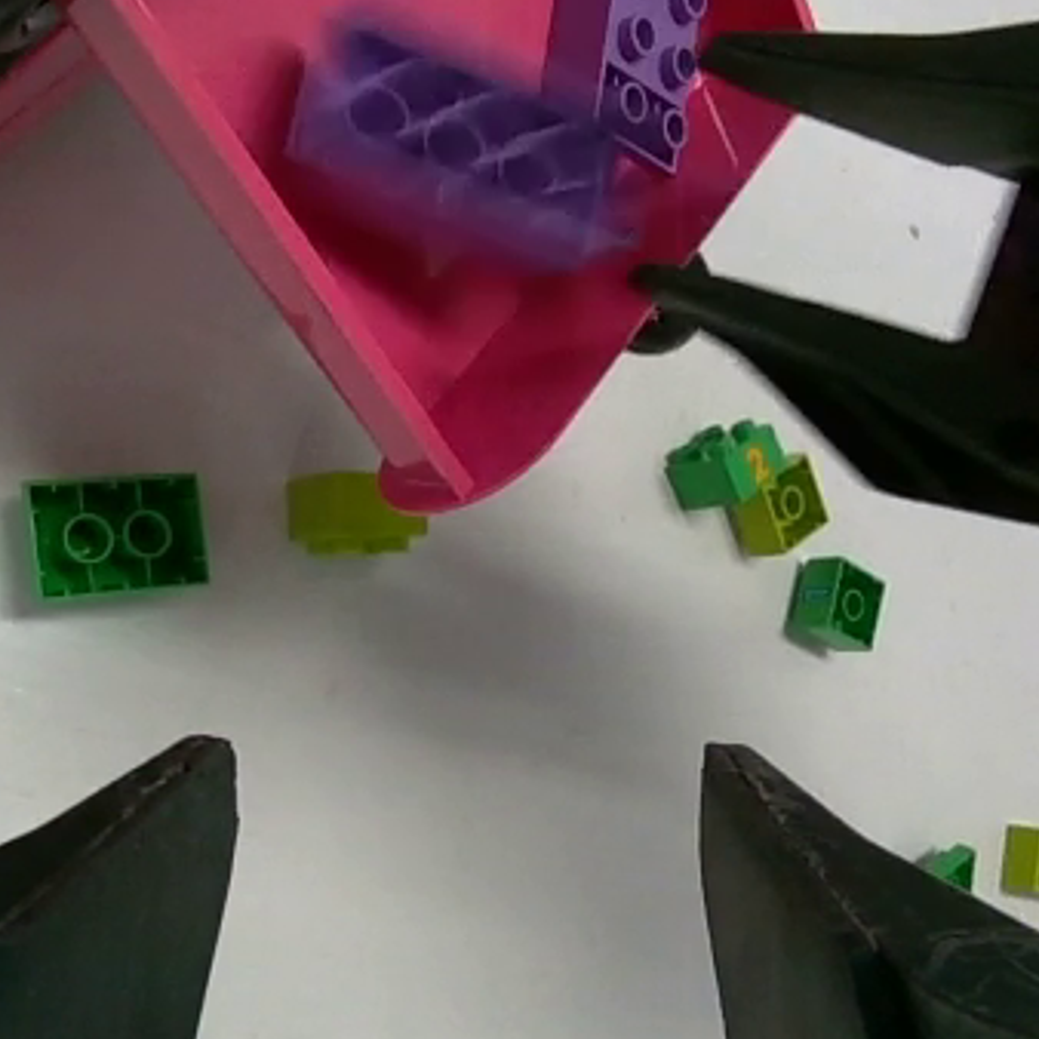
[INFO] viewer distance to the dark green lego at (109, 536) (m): 0.32
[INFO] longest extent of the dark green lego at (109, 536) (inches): 2
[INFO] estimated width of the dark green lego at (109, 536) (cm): 3
